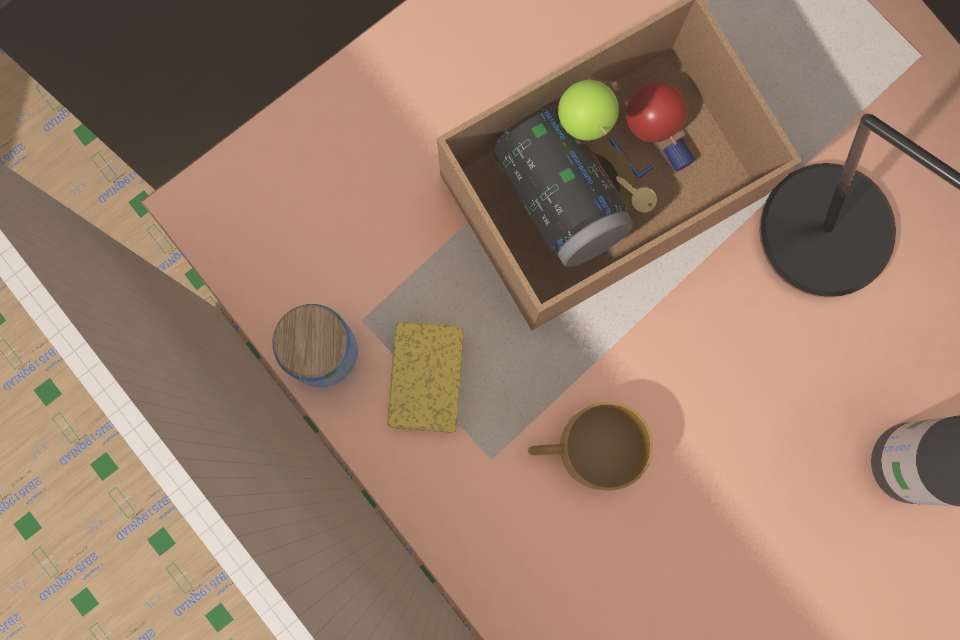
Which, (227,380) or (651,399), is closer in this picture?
(651,399)

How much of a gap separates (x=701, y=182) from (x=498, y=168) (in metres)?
0.224

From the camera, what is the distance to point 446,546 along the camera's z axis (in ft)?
4.962

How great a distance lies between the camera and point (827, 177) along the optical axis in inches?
60.62

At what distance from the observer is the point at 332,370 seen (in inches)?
56.24

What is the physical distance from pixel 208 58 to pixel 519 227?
0.572 m

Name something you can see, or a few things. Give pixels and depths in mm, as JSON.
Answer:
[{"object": "key", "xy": [640, 196], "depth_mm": 1496}, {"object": "cap", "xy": [679, 155], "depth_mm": 1532}]

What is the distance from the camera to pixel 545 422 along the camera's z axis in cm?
152.8

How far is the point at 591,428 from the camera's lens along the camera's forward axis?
1.524 meters

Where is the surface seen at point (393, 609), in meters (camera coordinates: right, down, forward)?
(-0.094, 0.313, 1.523)

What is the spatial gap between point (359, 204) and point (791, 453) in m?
0.544

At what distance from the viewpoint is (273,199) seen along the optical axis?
5.098 ft

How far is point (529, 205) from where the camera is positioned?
56.42 inches

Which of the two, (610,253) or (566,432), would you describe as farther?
(610,253)

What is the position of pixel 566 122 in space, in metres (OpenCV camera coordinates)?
(0.086, -0.196, 1.400)

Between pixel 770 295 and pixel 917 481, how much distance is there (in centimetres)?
27.1

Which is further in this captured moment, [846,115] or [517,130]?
[846,115]

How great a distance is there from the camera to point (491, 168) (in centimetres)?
155.4
